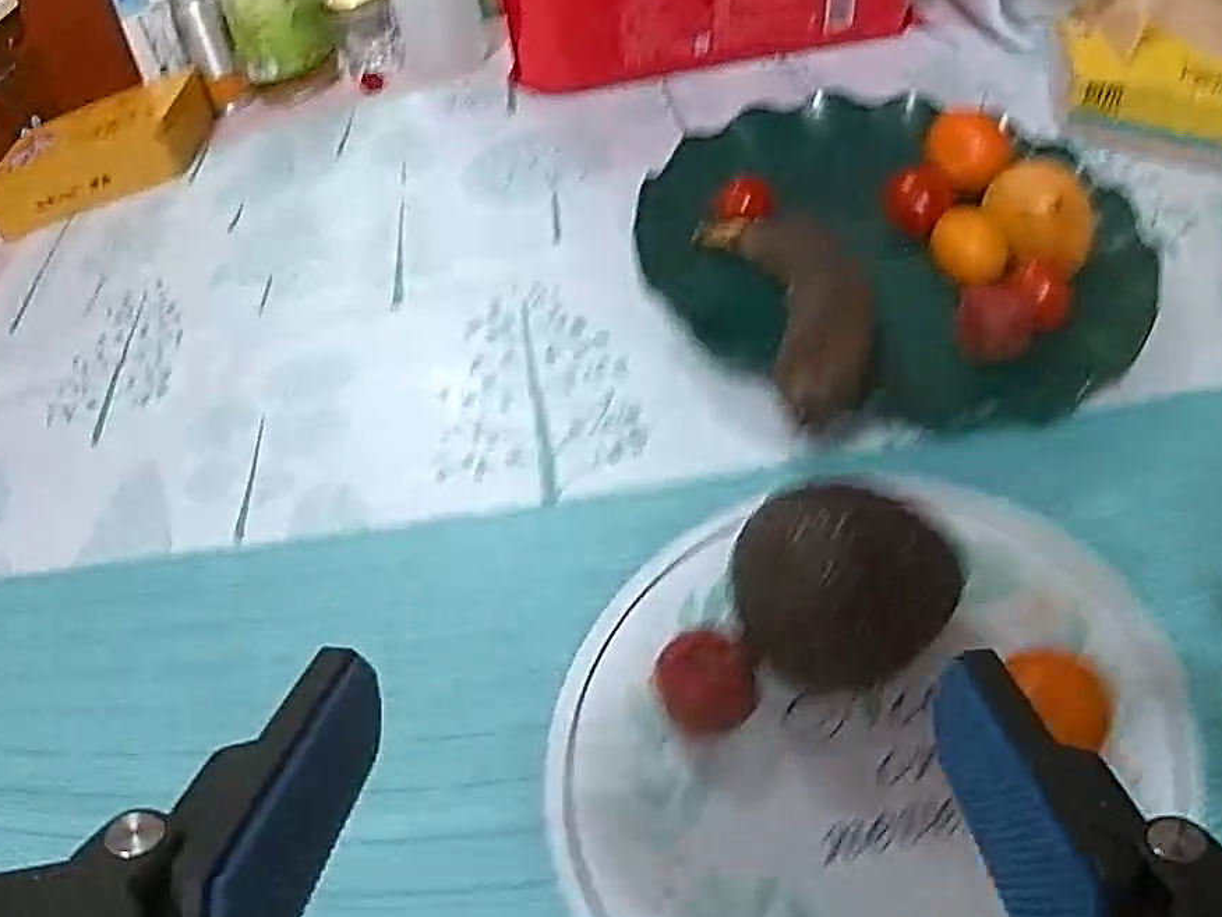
width of the small red tomato at x=702, y=679: 3 centimetres
the small red tomato at x=702, y=679 z-depth: 23 centimetres
nearer to lens (the dark fuzzy brown fruit at x=841, y=578 / the green wavy plate at x=826, y=157): The dark fuzzy brown fruit
